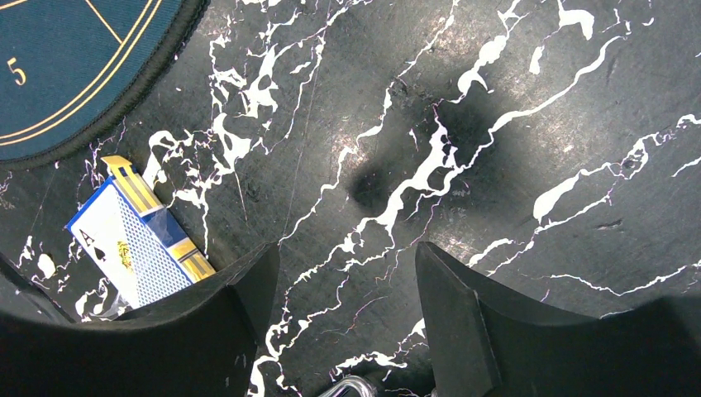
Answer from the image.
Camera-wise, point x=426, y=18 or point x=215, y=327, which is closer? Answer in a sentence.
Point x=215, y=327 sits closer.

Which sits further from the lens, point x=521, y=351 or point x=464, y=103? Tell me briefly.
Farther: point x=464, y=103

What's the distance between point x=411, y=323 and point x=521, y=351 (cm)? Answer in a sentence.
It's about 16.6cm.

